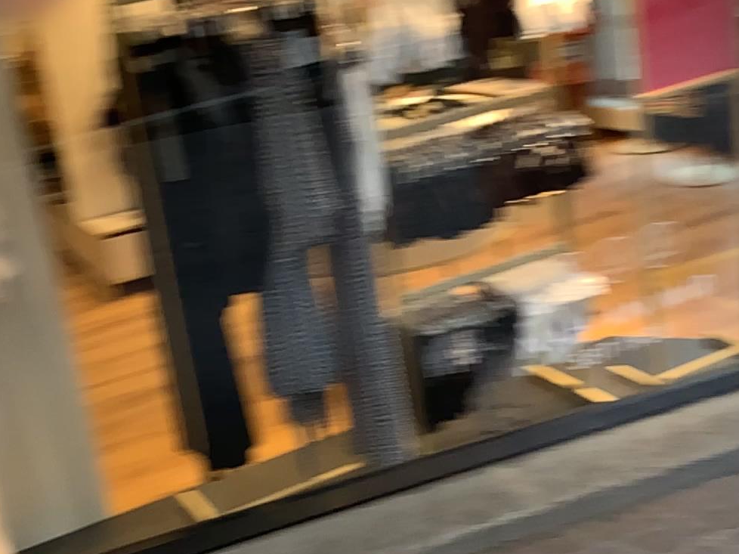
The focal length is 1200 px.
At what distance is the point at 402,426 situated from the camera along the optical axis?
130 inches

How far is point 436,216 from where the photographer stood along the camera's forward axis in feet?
10.5

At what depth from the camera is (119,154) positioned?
277cm

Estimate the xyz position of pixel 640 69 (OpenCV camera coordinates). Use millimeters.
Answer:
(768, -591, 3460)

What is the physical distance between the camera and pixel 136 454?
14.7ft

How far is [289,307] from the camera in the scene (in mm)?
3088

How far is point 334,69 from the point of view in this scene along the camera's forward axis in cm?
297

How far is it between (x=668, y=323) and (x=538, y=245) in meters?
1.51

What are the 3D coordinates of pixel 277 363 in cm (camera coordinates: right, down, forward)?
(-24, 23, 314)

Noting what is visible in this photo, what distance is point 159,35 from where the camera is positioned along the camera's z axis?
279 centimetres

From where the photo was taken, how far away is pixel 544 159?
332cm

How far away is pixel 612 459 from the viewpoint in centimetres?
307

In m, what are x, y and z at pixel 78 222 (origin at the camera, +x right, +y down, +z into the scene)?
(-0.69, -0.13, 2.80)
